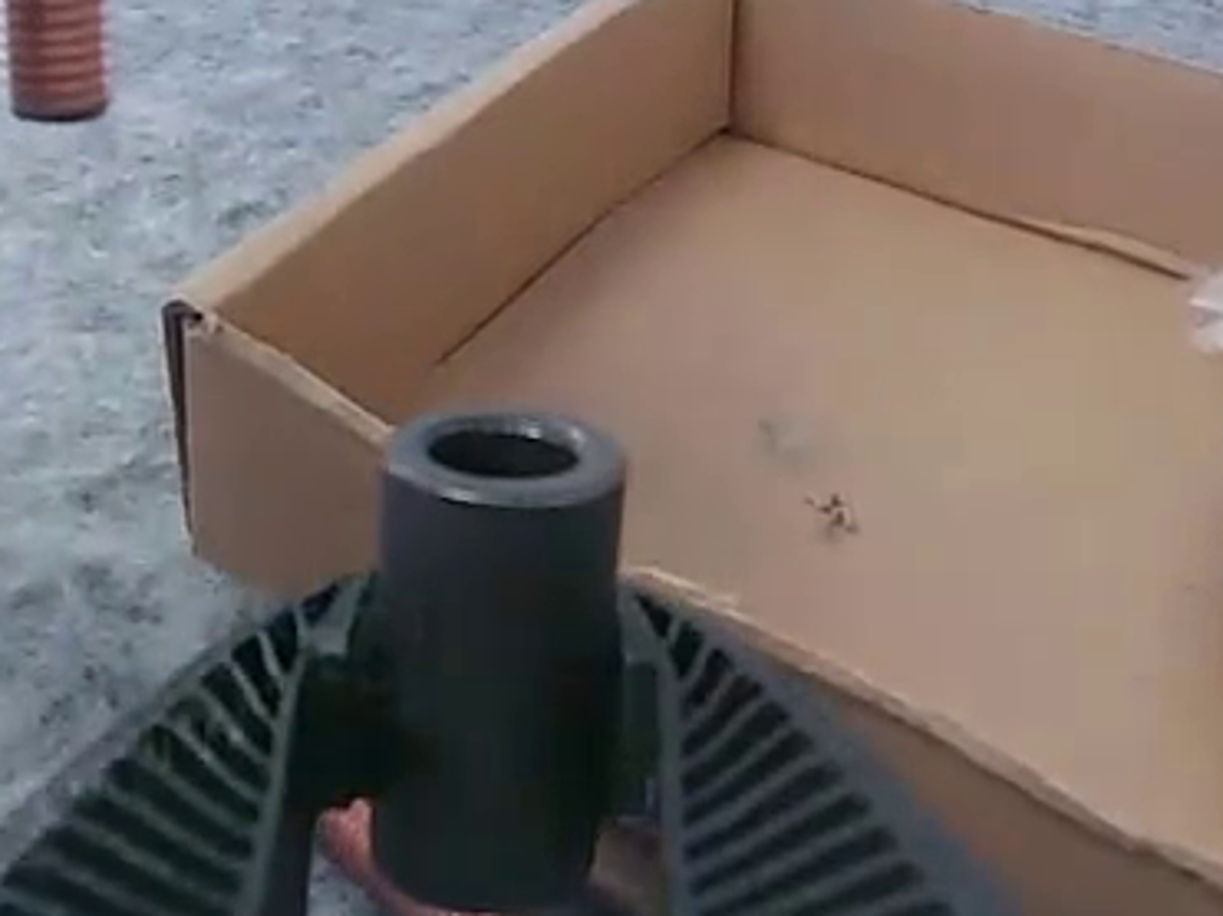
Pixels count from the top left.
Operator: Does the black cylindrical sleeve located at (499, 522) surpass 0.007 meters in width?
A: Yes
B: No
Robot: A
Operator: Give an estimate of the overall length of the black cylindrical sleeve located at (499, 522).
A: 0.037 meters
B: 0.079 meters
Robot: A
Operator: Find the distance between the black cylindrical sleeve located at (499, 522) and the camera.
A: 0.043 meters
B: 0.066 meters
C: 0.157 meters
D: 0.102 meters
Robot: D
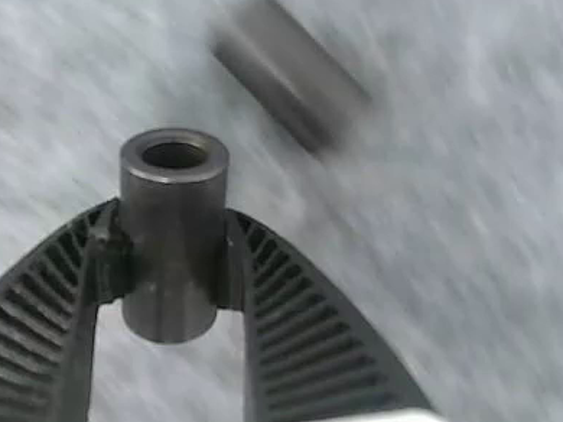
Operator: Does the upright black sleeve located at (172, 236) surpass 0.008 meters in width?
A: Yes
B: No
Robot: A
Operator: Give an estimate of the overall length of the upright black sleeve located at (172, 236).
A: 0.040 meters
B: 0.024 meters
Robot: A
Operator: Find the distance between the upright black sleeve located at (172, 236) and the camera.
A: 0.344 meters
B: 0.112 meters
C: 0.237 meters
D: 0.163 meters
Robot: B
